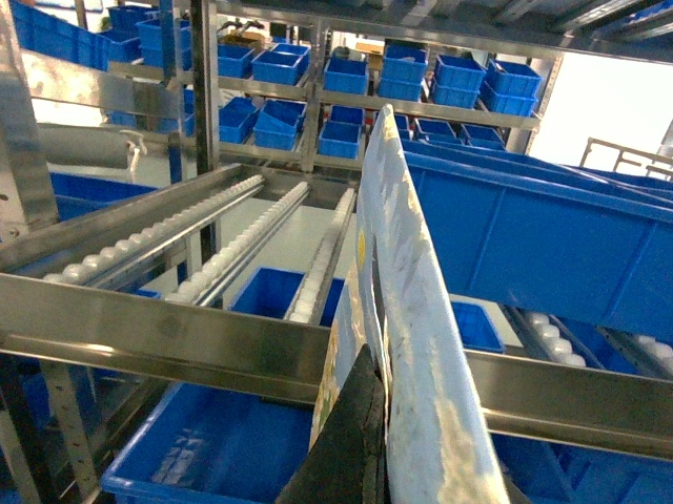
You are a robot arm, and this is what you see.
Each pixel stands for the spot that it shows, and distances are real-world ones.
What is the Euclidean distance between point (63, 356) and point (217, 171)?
0.773 m

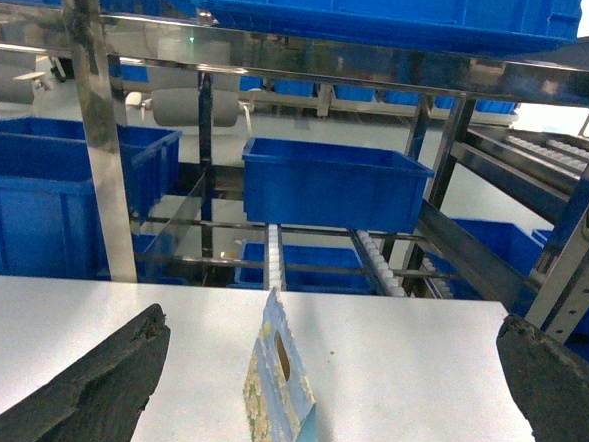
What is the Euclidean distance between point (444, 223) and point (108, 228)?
0.798 m

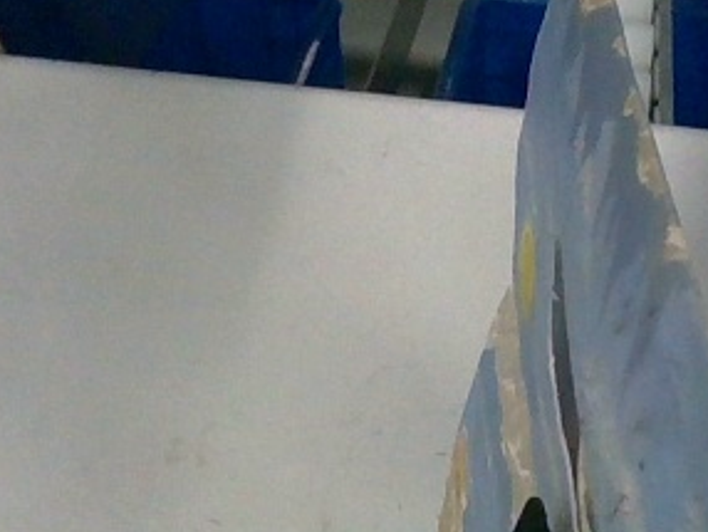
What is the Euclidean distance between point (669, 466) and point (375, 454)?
0.183 m

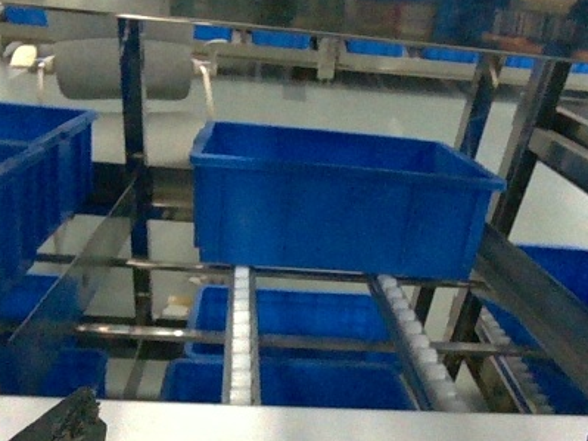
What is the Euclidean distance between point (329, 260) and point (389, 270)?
0.100 m

